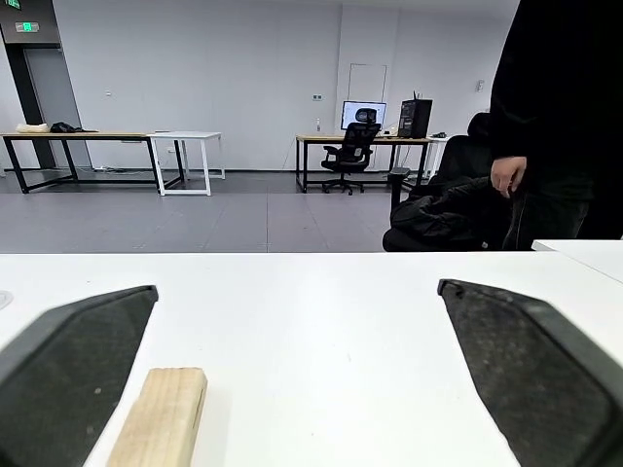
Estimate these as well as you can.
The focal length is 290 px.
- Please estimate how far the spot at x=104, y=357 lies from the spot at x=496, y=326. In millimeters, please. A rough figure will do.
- 97mm
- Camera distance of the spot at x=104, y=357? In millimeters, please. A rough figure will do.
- 73mm
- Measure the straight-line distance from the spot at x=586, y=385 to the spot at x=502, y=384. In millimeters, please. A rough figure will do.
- 23mm
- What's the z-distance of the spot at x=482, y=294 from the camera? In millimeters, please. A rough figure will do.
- 78mm
